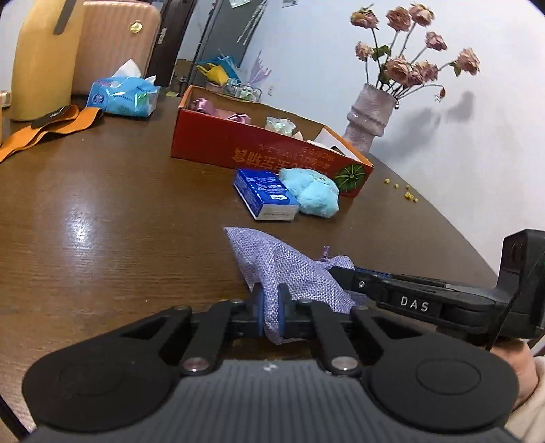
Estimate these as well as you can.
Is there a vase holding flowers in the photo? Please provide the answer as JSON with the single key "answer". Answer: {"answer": "yes"}
Estimate how far from the lens the table at pixel (x=101, y=222) is. Report lengths in inches. Answer in a sentence. Answer: I'd estimate 7.5 inches.
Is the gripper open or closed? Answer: Partly open, around a cloth
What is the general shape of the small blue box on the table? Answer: Rectangular
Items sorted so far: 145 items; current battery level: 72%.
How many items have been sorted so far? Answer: 145 items
